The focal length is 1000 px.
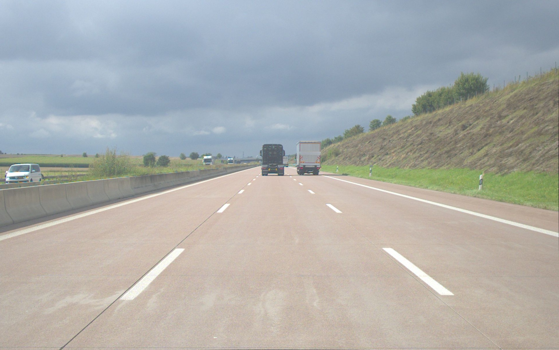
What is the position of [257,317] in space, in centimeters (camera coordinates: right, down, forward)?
(-20, 140, 967)

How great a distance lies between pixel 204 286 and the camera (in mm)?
11996

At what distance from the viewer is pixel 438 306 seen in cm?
1043

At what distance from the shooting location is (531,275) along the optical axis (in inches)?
522

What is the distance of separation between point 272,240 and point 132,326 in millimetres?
9926

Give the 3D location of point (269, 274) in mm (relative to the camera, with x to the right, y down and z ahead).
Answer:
(-112, 1358, 13219)

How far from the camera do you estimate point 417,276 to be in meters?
13.1

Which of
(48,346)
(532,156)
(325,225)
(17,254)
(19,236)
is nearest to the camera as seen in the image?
(48,346)

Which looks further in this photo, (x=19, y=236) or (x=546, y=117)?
(x=546, y=117)

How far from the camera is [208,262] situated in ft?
48.3

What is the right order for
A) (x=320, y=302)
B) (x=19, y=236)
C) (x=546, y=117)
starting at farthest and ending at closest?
(x=546, y=117) > (x=19, y=236) > (x=320, y=302)

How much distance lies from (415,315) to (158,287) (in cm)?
353

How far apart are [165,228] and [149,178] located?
26.2 m

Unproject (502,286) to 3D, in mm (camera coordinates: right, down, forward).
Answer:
(2722, 1383, 12047)

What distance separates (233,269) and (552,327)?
561 centimetres

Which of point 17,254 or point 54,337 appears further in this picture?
point 17,254

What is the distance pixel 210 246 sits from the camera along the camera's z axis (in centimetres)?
1749

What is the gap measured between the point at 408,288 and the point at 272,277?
1939 millimetres

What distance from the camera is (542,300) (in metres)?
11.1

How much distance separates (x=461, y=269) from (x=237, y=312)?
16.3ft

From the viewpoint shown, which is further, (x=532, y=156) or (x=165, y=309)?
(x=532, y=156)

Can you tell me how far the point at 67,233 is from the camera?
20.3 meters

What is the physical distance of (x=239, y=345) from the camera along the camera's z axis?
8.22m
